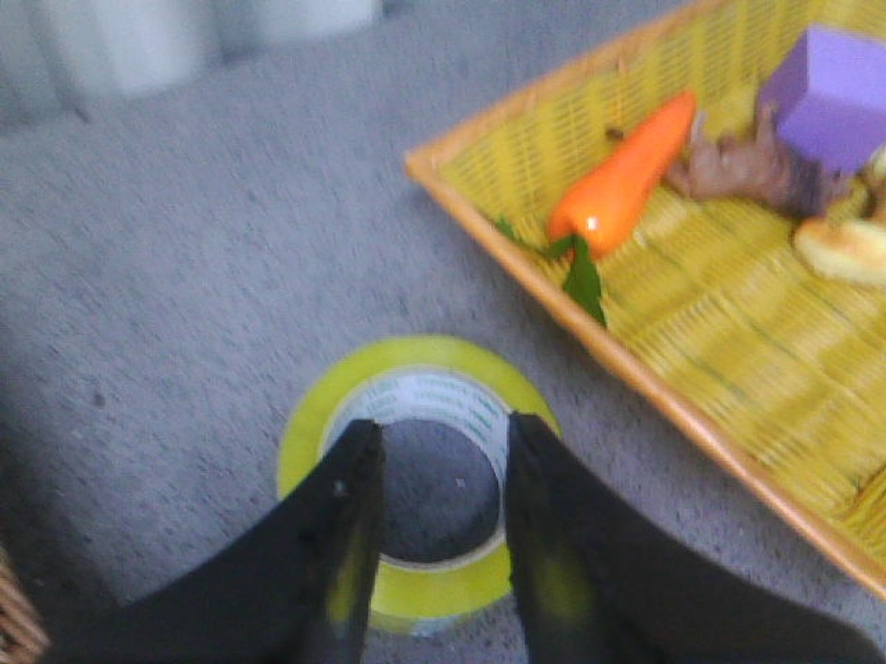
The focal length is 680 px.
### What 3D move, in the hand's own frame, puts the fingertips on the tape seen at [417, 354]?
Left: 0.3 inches, down: 1.8 inches, forward: 6.3 inches

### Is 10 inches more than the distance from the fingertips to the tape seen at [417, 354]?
Yes

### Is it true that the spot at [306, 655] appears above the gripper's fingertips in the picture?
No

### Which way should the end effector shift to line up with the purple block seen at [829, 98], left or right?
Right

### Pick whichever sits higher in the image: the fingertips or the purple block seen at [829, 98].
The purple block seen at [829, 98]

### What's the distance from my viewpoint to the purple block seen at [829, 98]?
15.1 inches

